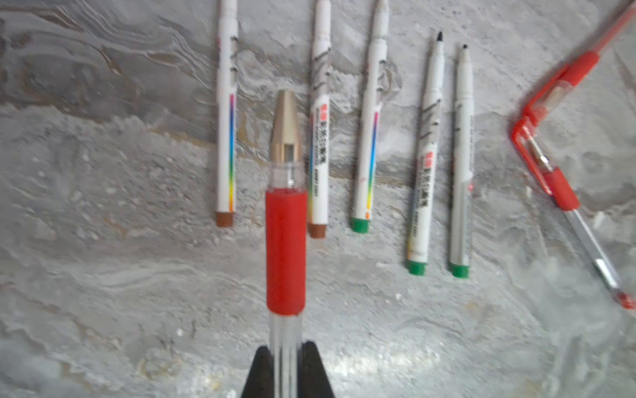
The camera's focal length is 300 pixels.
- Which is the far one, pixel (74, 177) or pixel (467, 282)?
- I think pixel (467, 282).
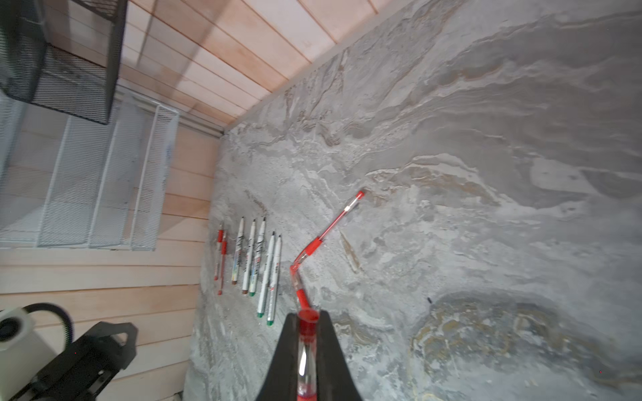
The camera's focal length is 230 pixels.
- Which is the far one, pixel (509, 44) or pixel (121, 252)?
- I think pixel (121, 252).
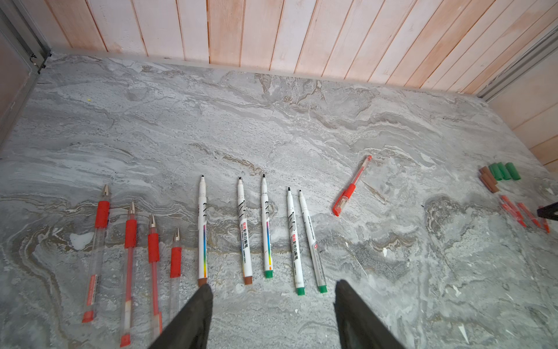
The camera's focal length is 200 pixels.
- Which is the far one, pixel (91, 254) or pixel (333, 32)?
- I think pixel (333, 32).
